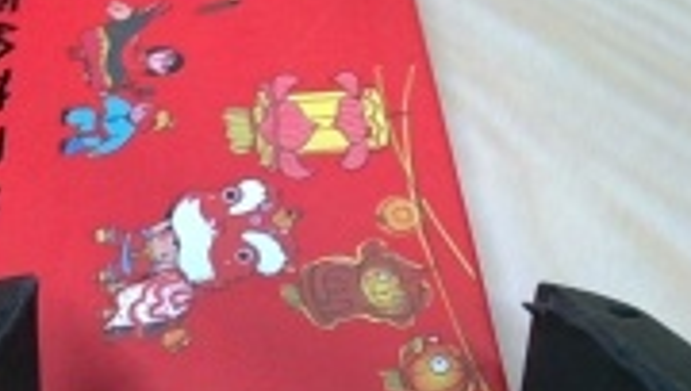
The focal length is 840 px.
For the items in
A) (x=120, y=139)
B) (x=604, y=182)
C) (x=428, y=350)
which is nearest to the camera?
(x=428, y=350)

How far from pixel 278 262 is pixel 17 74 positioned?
0.058 meters

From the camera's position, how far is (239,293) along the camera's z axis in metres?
0.102

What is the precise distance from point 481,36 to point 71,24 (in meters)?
0.074

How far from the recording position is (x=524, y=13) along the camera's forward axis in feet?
0.543

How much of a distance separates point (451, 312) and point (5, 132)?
0.232ft

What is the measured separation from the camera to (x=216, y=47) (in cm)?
13.7

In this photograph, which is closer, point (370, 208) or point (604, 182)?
point (370, 208)

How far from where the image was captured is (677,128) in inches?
5.98

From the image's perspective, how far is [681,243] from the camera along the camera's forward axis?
138 mm

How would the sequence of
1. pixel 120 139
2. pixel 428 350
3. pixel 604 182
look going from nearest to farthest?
pixel 428 350
pixel 120 139
pixel 604 182

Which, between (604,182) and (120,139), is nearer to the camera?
(120,139)

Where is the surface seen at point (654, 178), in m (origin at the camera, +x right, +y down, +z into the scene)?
(0.049, -0.002, 0.146)

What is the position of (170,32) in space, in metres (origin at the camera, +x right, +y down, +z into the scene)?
(-0.029, -0.027, 0.139)

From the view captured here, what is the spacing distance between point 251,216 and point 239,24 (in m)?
0.043

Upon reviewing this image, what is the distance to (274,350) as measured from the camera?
0.323 ft

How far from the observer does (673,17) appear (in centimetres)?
16.7

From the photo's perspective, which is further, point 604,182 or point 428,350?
point 604,182

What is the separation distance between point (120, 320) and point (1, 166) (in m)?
0.035

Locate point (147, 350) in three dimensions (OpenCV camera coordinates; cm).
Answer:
(-2.4, 1.9, 9.7)

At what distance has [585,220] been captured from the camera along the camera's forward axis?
14.0 cm

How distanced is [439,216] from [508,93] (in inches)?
1.81

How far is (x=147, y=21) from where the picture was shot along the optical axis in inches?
5.56
